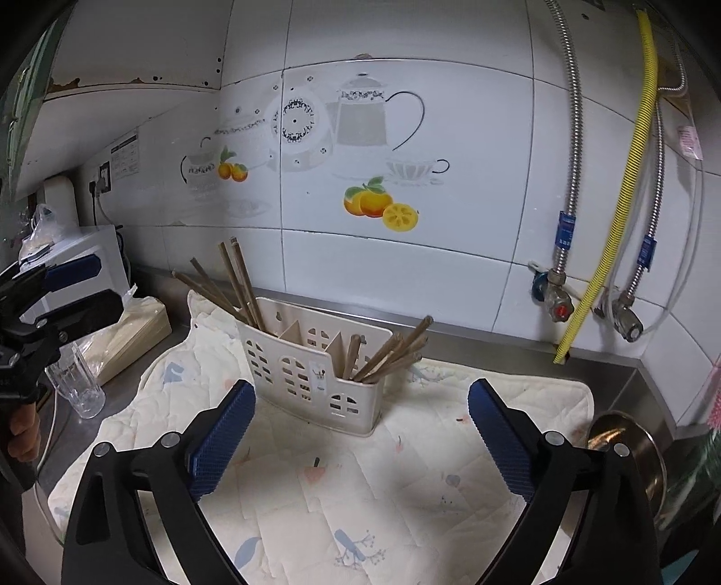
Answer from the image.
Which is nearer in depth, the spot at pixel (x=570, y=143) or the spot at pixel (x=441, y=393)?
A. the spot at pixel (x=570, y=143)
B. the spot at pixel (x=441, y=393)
A.

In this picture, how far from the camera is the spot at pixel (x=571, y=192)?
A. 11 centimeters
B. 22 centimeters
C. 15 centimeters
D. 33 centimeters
B.

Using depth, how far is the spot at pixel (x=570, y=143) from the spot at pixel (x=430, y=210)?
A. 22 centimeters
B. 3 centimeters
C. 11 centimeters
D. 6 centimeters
A.

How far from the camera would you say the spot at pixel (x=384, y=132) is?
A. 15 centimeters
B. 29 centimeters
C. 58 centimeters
B.

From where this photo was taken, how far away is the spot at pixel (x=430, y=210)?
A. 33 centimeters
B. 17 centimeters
A.

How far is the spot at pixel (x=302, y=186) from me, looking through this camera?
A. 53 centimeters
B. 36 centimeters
B.

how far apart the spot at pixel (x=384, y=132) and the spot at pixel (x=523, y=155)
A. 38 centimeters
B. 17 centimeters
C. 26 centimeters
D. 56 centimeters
B.

